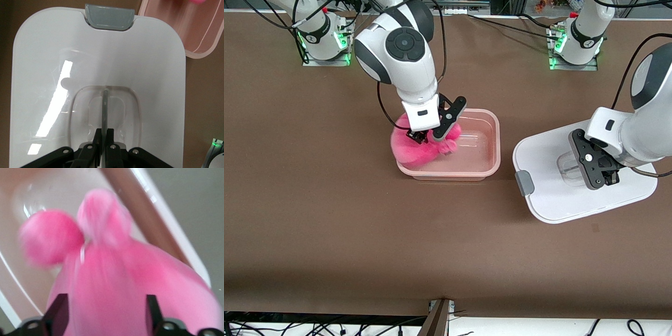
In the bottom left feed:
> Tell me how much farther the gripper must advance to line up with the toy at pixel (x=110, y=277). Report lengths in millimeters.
31 mm
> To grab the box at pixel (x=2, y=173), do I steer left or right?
left
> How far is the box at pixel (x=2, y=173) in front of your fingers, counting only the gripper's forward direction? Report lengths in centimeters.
21.0 cm
